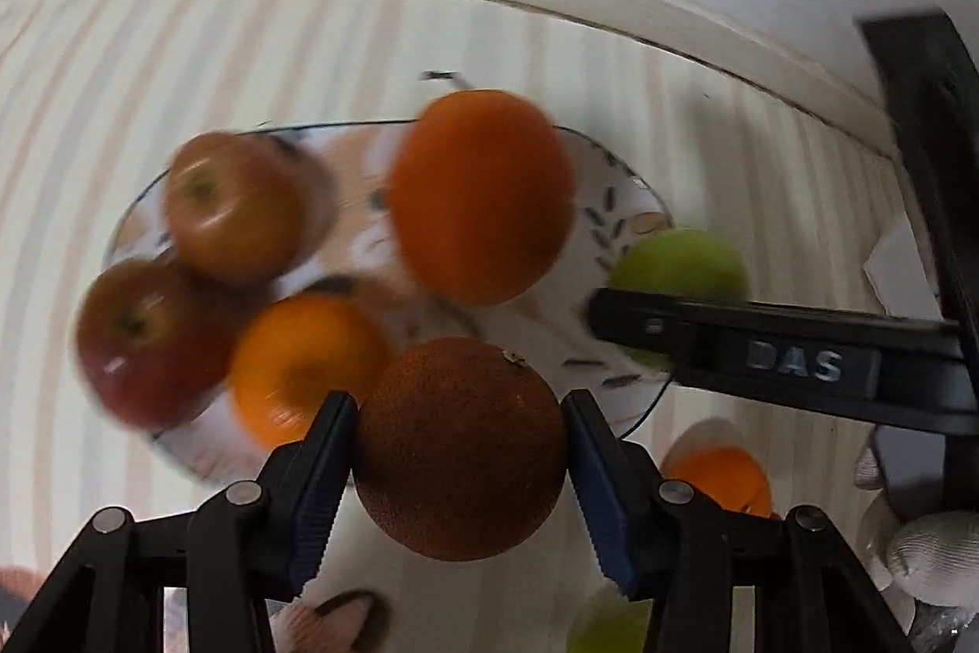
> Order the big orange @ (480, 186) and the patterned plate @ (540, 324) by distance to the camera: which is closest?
big orange
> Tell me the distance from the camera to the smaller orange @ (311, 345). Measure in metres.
0.16
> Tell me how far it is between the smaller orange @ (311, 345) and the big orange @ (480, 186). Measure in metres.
0.08
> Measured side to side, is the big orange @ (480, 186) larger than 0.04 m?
yes
